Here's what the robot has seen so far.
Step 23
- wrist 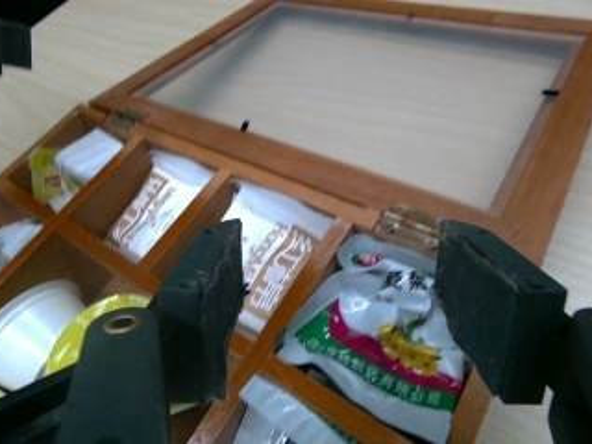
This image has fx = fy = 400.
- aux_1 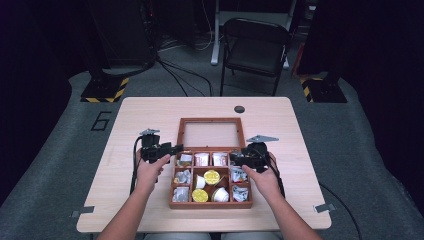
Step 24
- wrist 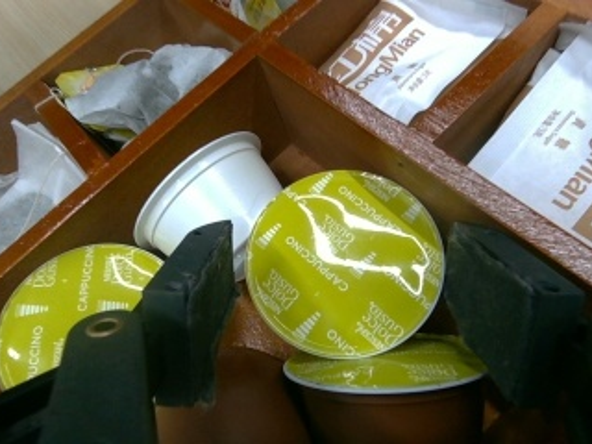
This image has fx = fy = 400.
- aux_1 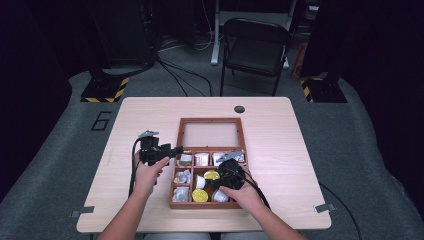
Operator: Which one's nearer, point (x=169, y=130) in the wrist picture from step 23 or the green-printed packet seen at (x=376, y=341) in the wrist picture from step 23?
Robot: The green-printed packet seen at (x=376, y=341) in the wrist picture from step 23.
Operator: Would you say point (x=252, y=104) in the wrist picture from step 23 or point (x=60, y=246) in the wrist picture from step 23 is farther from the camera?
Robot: Point (x=252, y=104) in the wrist picture from step 23.
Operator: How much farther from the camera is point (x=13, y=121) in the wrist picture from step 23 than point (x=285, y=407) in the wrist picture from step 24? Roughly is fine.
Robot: 26 cm.
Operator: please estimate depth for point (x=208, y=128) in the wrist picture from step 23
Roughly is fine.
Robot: About 21 cm.
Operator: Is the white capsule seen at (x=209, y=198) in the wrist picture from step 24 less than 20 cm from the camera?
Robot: Yep.
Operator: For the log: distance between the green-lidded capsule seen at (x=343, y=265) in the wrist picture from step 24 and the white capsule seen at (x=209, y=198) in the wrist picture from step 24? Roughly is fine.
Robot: About 4 cm.
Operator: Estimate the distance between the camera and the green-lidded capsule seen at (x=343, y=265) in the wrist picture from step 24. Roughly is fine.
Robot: About 11 cm.
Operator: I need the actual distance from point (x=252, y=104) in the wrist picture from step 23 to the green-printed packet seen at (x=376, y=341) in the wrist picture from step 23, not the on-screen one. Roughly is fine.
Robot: About 21 cm.
